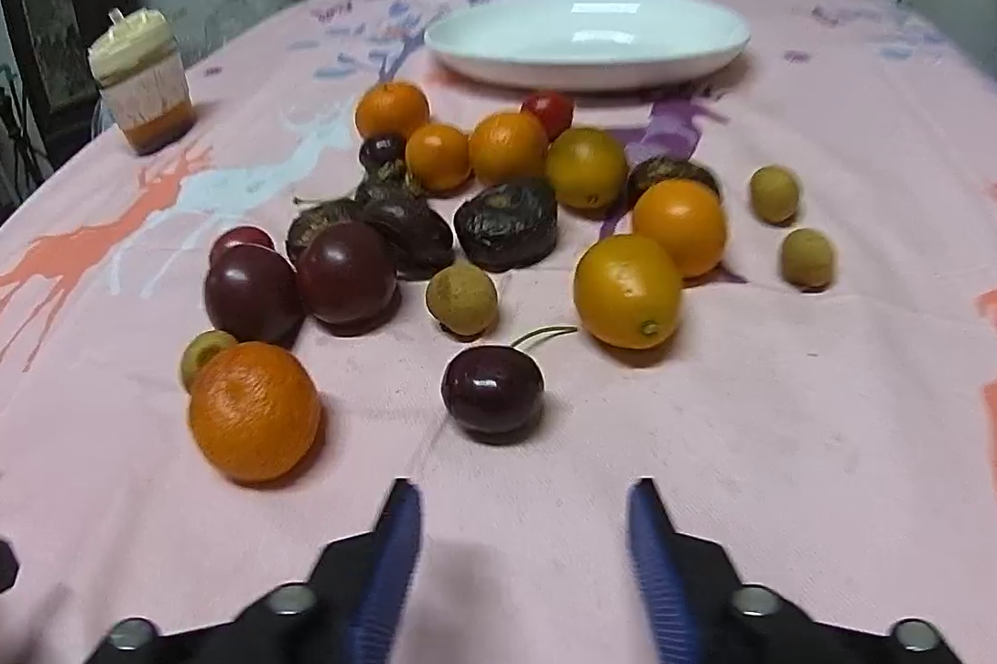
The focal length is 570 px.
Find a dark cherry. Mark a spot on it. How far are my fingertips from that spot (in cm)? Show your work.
Where the fingertips would meet: pixel (531, 507), depth: about 12.9 cm
Dark cherry: pixel (493, 392), depth: about 15.8 cm
Ahead = object depth - fingertip depth = 15.8 - 12.9 = 2.9 cm
Right of the fingertips: about -1.0 cm
Down from the fingertips: about -2.5 cm
Straight-line distance = sqrt(ahead^2 + right^2 + down^2) = sqrt(2.9^2 + (-1.0)^2 + (-2.5)^2) = 4.0 cm
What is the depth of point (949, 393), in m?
0.16
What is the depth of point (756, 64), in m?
0.38
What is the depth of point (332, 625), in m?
0.07
